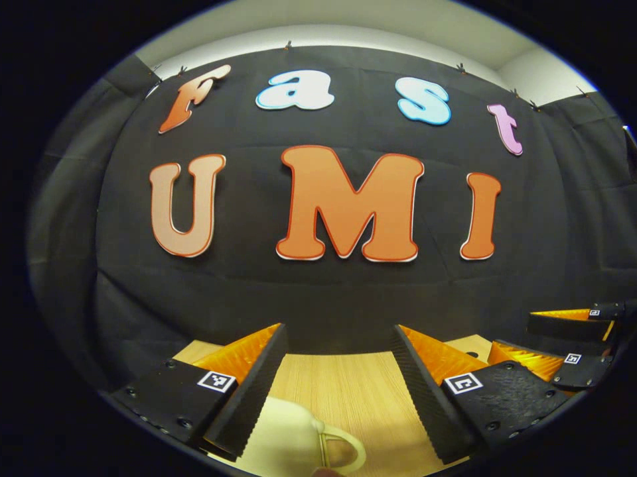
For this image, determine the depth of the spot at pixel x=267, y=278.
About 0.548 metres.
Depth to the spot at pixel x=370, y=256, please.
About 0.537 metres.
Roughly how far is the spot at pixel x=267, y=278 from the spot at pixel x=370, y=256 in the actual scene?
About 0.283 metres.
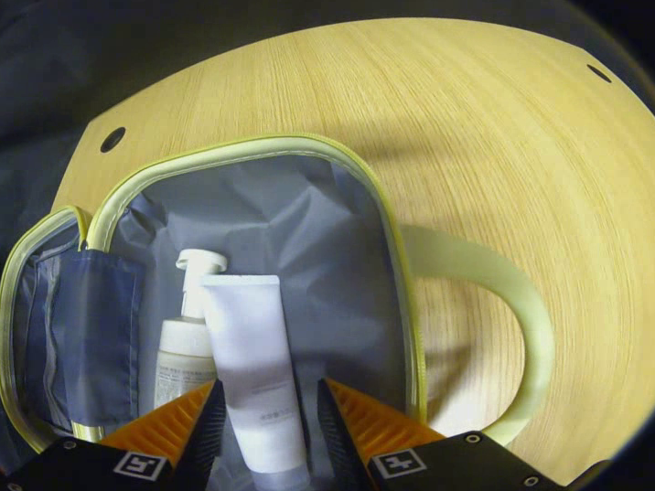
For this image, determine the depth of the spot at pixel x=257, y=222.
About 0.200 metres.
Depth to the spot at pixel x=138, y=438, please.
About 0.066 metres.
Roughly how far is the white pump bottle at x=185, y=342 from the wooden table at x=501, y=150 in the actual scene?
About 0.295 metres.
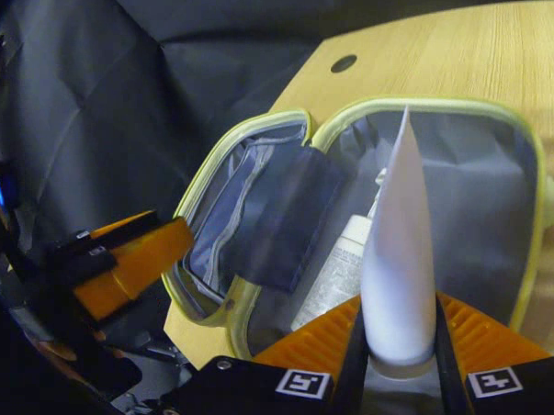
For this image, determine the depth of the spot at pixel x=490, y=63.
About 0.244 metres.
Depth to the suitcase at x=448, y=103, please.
About 0.187 metres.
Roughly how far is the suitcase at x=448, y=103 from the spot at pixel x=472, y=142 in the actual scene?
About 0.045 metres.
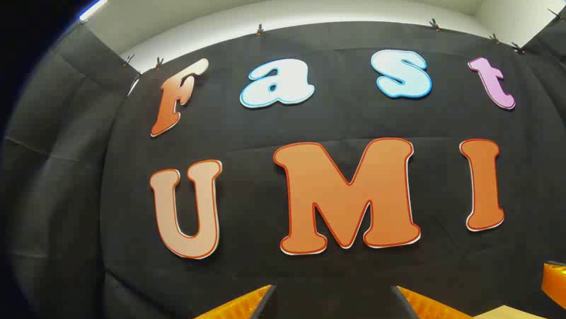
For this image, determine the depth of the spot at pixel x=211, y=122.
About 0.752 metres.
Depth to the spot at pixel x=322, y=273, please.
About 0.561 metres.
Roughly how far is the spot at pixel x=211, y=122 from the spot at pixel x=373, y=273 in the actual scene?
About 0.751 metres.
